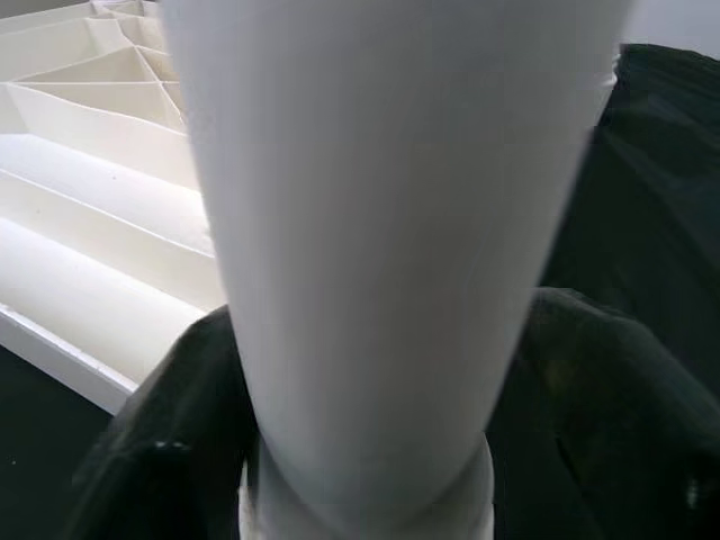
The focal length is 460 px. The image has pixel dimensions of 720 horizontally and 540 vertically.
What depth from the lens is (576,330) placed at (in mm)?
73

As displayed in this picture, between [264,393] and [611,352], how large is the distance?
0.164ft

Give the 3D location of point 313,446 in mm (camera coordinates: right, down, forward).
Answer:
(-6, 24, 59)

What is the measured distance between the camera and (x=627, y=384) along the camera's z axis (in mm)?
63

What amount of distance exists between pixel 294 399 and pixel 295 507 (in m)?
0.021

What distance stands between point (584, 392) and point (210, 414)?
0.177 ft

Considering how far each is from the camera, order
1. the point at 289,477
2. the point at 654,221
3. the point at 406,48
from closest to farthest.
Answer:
1. the point at 406,48
2. the point at 289,477
3. the point at 654,221

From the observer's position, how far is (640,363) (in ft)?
0.208

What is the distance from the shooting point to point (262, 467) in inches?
2.67

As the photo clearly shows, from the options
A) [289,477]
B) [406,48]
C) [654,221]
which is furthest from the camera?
[654,221]

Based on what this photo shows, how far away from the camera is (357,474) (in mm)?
59

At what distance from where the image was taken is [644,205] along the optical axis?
29.5 cm

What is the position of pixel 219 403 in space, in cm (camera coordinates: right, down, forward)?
(-1.8, 1.8, 5.9)

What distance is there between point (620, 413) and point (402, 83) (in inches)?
2.10

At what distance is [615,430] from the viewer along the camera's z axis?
0.064 metres

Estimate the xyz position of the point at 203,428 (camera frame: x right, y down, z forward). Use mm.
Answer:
(-20, 20, 57)

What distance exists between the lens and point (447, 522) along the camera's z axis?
0.068 m

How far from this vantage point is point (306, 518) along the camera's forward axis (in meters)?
0.067

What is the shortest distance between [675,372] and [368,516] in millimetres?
47

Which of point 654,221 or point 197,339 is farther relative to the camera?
point 654,221

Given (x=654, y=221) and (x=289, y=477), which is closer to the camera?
(x=289, y=477)

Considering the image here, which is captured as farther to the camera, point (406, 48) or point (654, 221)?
point (654, 221)

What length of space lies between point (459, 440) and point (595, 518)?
0.023m
